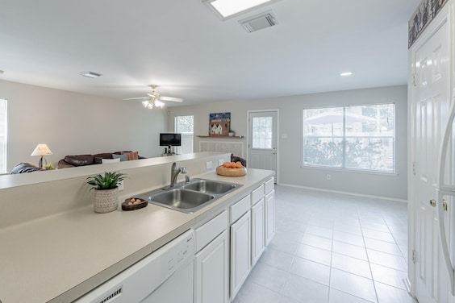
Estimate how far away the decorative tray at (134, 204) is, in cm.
133.4
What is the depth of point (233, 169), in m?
2.354
